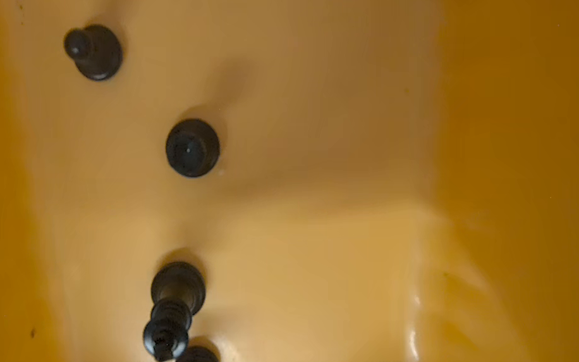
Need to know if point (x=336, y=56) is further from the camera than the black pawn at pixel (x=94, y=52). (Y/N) Y
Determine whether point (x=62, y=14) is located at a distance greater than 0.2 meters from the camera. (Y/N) N
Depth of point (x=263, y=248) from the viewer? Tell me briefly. It's 0.152 meters away.
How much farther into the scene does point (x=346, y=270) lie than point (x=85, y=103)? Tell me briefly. 0.024 meters farther.
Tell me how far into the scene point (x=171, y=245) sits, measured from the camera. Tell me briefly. Maybe 0.146 meters.
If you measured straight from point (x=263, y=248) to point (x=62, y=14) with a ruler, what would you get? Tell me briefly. Looks like 0.099 meters.
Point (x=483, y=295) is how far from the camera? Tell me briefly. Around 0.141 meters.
